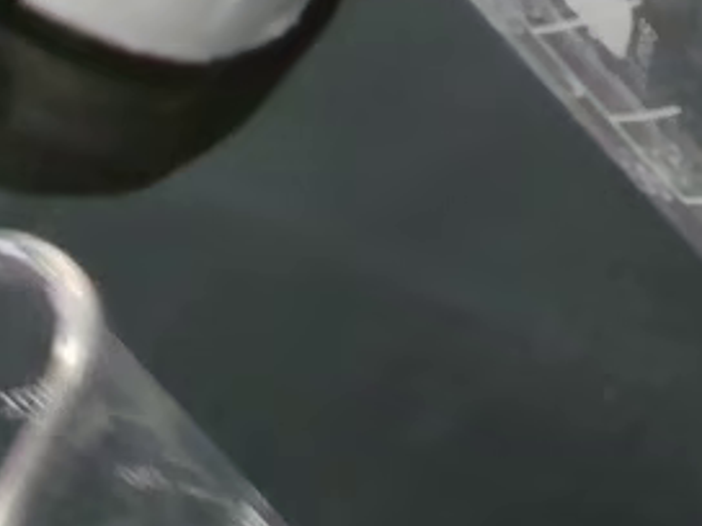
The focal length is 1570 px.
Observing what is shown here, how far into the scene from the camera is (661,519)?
23.8 cm

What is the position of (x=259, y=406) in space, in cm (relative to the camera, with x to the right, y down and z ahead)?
(-1.7, 2.8, 30.6)

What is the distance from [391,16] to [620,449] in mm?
172

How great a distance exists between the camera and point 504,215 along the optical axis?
0.31 metres

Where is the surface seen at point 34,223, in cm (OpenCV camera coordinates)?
(-7.7, -1.0, 40.1)

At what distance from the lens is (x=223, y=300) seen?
338mm

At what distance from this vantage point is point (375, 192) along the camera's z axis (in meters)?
0.34

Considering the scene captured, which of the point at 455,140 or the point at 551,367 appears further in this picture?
the point at 455,140

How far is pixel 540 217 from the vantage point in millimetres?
306

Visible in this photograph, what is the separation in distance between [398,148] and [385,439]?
88 millimetres

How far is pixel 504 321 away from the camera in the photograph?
0.949 feet

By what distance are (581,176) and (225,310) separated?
81 millimetres

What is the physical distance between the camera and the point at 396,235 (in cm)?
32.5

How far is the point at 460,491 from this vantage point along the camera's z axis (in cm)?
26.4

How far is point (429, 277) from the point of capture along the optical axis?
31.0 centimetres

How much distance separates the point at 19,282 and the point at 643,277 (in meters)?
0.16

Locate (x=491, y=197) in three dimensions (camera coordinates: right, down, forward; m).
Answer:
(0.028, -0.013, 0.319)

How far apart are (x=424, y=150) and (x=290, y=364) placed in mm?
61
